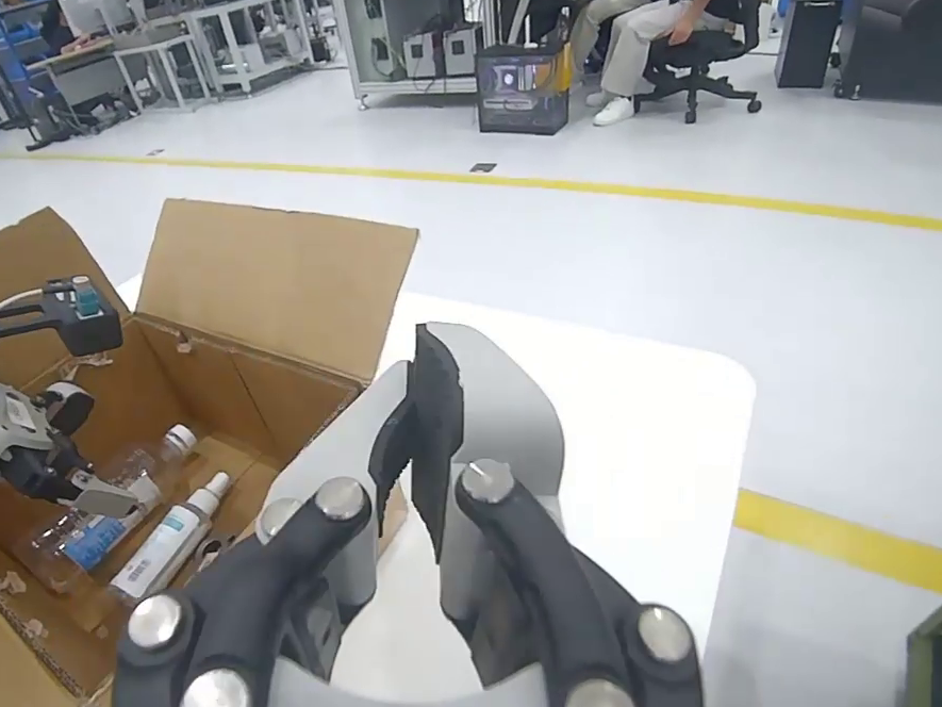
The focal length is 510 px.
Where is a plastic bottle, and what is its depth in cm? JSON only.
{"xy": [171, 542], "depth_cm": 44.6}
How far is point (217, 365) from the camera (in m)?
0.470
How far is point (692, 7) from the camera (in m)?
2.317
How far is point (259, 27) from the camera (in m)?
4.667
